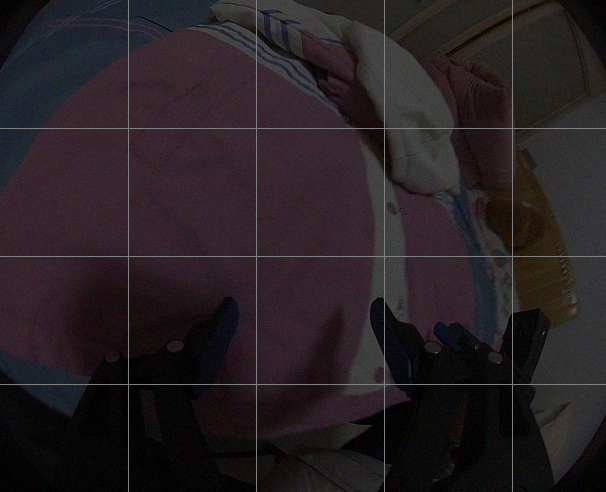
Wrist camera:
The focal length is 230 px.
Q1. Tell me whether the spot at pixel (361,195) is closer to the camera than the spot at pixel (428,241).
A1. Yep

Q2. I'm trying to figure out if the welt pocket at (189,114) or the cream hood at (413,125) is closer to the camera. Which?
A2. The welt pocket

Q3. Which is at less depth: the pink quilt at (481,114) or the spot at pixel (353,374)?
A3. The spot at pixel (353,374)

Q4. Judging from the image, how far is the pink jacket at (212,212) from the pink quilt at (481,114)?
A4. Roughly 0.95 m

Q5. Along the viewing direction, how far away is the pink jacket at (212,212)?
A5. Roughly 0.12 m

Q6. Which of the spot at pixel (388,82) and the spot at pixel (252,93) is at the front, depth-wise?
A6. The spot at pixel (252,93)

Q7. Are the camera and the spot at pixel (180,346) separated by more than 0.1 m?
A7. Nope

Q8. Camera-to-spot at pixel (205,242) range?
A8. Roughly 0.11 m

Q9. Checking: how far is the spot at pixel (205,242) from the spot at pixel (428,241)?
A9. Roughly 0.26 m

